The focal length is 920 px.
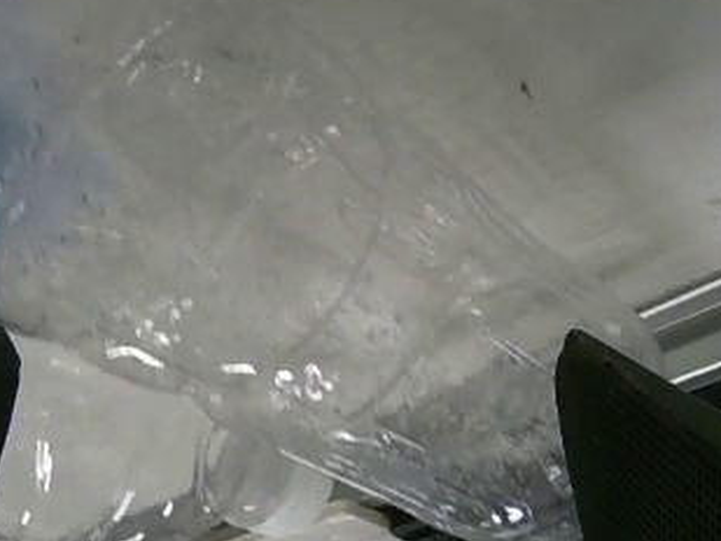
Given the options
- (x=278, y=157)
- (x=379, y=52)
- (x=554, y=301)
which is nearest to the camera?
(x=379, y=52)

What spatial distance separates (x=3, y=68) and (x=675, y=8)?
12.2cm

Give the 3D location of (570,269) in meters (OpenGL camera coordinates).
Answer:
(0.052, 0.000, -0.228)

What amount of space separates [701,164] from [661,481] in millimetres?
112

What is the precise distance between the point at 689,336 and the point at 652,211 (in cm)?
6.6

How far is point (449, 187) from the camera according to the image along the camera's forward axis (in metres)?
0.20

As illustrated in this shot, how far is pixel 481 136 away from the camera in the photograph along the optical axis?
18.9 centimetres

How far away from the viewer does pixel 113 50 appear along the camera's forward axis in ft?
0.55

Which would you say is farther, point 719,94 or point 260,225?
point 260,225

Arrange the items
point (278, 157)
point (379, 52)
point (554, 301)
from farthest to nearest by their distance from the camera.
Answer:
point (554, 301)
point (278, 157)
point (379, 52)

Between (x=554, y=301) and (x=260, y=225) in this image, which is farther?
(x=554, y=301)

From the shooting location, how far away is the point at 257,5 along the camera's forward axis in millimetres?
160

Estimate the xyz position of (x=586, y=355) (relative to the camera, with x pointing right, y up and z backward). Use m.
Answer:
(0.033, -0.012, -0.135)

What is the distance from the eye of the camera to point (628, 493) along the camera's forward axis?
0.381 ft

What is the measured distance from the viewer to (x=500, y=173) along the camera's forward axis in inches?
7.84

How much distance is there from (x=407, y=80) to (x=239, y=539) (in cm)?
25.0

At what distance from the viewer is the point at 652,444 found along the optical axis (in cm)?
10.8

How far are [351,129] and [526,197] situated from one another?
0.148 ft

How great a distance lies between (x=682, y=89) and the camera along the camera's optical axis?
18.0cm

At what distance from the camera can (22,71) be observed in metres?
0.17

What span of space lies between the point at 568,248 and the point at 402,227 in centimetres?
4.2

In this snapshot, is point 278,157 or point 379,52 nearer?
point 379,52

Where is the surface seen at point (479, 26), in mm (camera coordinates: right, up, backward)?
(22, 44, -166)
